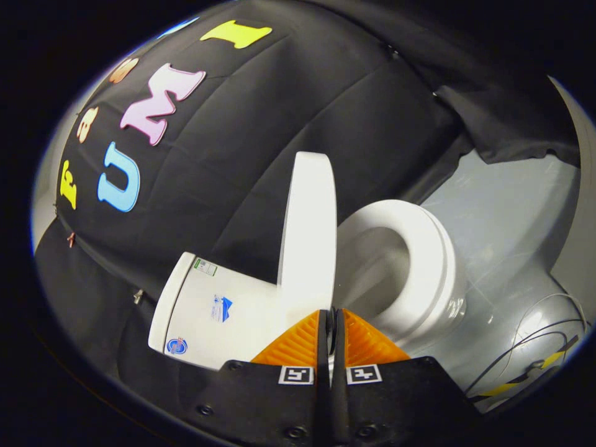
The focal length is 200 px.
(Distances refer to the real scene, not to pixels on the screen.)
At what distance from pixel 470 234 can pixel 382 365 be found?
0.781m

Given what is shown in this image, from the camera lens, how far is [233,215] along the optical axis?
0.824 m

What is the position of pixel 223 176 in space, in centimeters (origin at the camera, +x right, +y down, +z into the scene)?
(-29.5, -21.0, 73.8)

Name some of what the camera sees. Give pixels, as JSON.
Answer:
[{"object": "floor", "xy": [505, 211]}, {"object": "bowl", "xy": [446, 310]}]

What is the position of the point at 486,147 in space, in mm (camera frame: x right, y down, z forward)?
(827, -425, 557)

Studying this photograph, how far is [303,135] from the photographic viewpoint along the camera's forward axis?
0.683 m

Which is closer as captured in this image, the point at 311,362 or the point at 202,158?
the point at 311,362

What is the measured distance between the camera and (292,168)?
746 mm

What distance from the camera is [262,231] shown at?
0.872 metres

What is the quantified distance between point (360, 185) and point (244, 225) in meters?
0.522

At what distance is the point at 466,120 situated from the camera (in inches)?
21.28

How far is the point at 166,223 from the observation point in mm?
811

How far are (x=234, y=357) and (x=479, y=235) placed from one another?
0.881 metres

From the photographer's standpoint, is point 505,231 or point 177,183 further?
point 177,183

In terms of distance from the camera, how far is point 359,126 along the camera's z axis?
2.196ft

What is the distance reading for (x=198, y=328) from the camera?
37.6cm

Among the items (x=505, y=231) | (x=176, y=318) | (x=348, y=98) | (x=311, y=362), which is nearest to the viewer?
(x=311, y=362)

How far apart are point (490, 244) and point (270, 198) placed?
2.820ft
